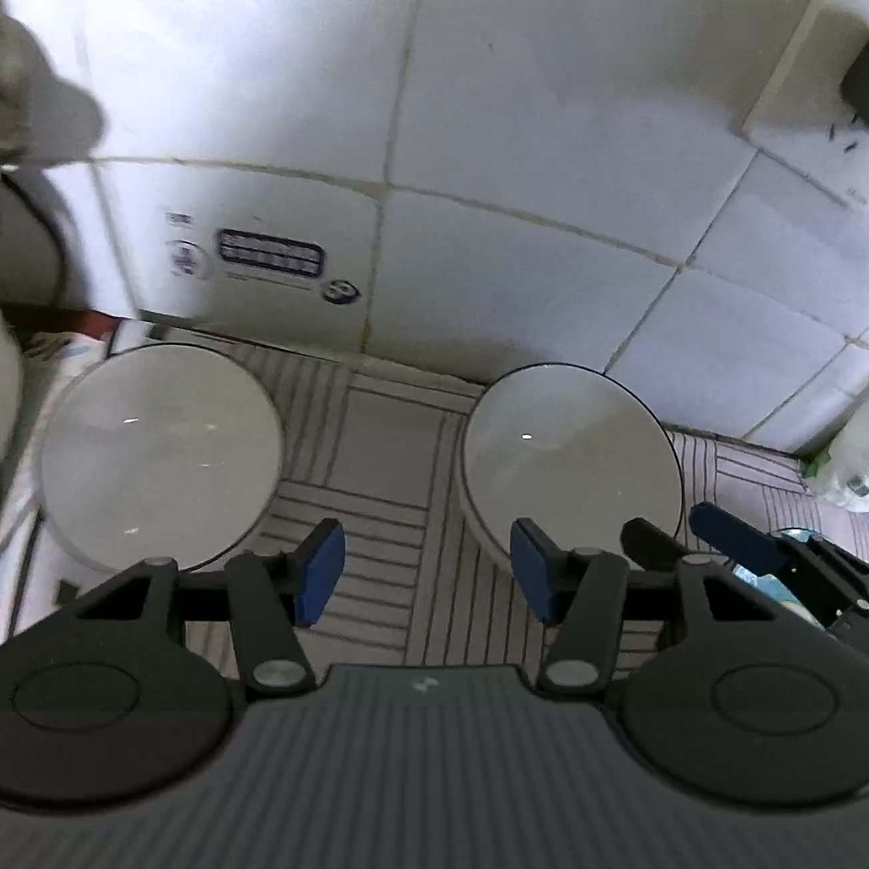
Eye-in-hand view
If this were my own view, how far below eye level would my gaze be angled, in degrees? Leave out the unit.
60
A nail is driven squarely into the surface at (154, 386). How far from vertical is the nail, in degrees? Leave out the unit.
38
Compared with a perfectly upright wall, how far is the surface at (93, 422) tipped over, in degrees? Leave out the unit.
42
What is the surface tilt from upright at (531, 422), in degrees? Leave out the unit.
42
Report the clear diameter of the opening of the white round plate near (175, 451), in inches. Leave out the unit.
4.1
